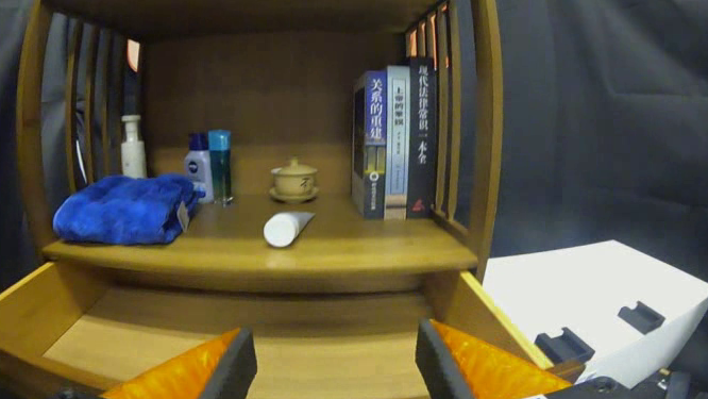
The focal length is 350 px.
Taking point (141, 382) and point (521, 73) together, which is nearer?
point (141, 382)

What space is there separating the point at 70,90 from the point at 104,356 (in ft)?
1.33

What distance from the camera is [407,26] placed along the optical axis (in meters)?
0.57

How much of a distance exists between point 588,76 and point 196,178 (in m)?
1.54

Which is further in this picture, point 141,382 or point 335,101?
point 335,101

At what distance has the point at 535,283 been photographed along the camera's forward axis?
61.0cm

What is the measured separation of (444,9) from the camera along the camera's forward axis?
1.461 feet

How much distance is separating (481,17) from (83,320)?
0.68m

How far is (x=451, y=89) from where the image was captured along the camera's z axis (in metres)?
0.44

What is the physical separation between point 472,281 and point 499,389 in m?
0.28

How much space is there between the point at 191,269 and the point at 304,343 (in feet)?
0.56

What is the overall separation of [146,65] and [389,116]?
0.51m

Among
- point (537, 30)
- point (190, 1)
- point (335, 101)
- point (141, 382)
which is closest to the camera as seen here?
point (141, 382)

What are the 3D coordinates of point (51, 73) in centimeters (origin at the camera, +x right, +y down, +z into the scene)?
(-100.5, -48.0, 75.5)

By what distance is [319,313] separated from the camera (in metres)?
0.46

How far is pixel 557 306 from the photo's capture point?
527 millimetres

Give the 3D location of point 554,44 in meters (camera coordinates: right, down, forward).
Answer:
(0.830, -0.715, 1.116)

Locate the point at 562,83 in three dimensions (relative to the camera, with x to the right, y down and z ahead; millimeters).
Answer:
(847, -524, 1146)

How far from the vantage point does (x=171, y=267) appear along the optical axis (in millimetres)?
331

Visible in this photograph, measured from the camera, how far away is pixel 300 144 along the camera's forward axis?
0.67m

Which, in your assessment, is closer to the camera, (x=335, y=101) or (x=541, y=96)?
(x=335, y=101)

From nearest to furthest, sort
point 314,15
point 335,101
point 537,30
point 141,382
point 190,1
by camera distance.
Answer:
point 141,382 → point 190,1 → point 314,15 → point 335,101 → point 537,30

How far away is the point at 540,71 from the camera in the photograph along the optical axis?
1124mm
